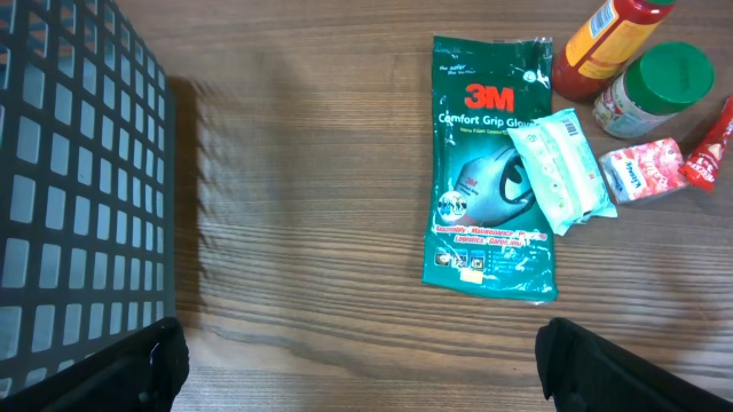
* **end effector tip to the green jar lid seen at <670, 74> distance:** 16 inches
